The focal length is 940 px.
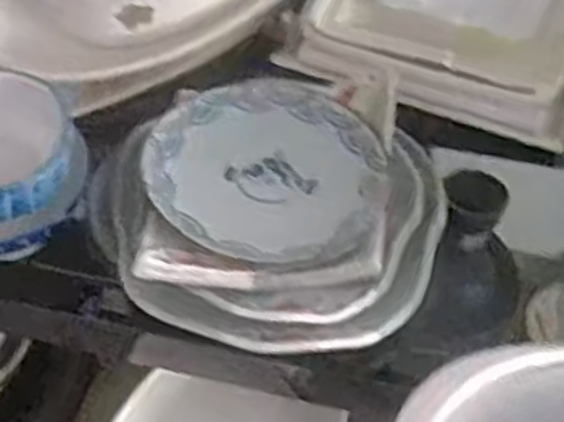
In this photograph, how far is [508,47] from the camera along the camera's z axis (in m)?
0.77

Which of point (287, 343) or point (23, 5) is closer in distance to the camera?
point (287, 343)

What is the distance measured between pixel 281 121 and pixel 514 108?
0.18 meters

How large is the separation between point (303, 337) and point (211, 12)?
30.8cm

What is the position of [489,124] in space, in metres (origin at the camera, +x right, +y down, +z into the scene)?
(0.160, -0.067, 0.743)

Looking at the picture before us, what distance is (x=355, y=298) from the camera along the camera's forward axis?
65.9 centimetres

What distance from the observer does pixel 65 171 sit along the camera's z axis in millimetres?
642

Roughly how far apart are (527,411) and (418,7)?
0.43 metres

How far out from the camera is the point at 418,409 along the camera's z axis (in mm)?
370

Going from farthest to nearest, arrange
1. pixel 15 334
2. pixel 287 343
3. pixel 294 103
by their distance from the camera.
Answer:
pixel 15 334 > pixel 294 103 > pixel 287 343

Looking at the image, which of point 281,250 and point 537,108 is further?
point 537,108

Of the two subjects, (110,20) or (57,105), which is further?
(110,20)

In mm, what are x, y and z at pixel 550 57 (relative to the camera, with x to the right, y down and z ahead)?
(212, -122, 761)

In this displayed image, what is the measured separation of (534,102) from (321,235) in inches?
8.72

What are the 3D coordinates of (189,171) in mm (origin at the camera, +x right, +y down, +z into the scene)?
(-66, -28, 668)

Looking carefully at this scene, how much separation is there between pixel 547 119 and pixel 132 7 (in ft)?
1.12

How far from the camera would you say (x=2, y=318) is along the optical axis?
852 millimetres

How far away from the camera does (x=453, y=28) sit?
0.79m

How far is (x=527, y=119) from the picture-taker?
74.5 centimetres

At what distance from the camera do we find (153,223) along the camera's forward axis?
2.094ft

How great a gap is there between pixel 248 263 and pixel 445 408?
0.28 meters

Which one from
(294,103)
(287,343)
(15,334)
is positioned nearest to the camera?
(287,343)

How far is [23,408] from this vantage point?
89.0 cm
